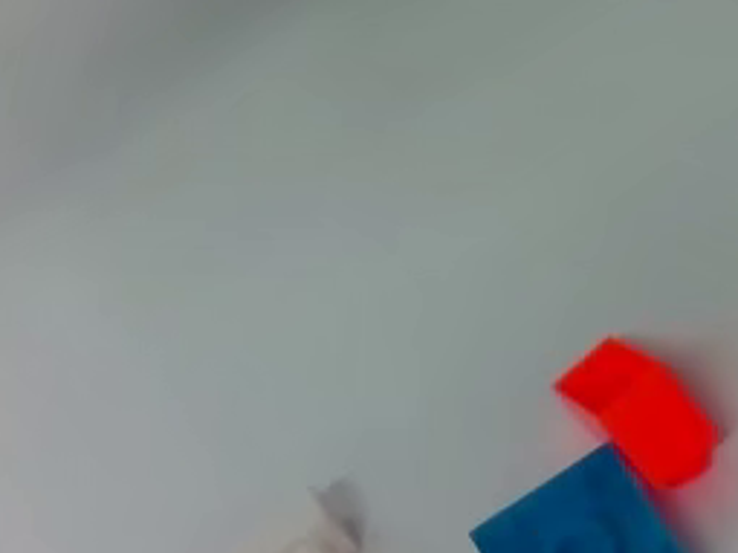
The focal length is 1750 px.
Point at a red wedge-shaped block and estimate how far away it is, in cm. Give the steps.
Pixel: (643, 409)
Edges: (615, 442), (683, 374)
Span in the image = sqrt((683 - 615)^2 + (442 - 374)^2) = 96 px
Actual span ≈ 1.8 cm
Distance = focal length * actual span / span in the image = 1750 * 1.8 / 96 = 32.8 cm
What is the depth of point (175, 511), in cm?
37.5
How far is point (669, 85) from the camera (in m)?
0.39
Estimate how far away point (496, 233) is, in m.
0.38
